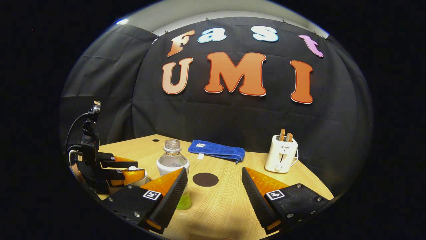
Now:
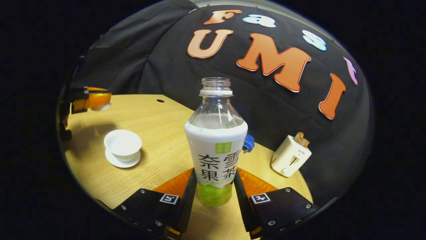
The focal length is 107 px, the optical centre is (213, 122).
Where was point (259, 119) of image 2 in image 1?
[242, 131]
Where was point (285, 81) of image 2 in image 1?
[250, 90]
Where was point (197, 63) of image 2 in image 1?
[175, 99]
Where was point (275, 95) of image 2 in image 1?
[247, 106]
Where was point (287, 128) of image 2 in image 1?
[270, 129]
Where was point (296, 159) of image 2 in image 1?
[283, 155]
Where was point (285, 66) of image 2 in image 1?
[244, 76]
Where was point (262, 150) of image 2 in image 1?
[256, 156]
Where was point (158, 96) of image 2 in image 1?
[153, 136]
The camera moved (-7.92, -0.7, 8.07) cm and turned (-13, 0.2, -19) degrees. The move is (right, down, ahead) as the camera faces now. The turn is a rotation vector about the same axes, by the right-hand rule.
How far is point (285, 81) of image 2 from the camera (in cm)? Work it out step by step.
Match in image 1: (250, 90)
Lens distortion: too large to triangulate
Depth by eye ~ 39.2 cm
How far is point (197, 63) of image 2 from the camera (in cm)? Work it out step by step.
Match in image 1: (175, 99)
Lens distortion: too large to triangulate
Depth by eye ~ 56.0 cm
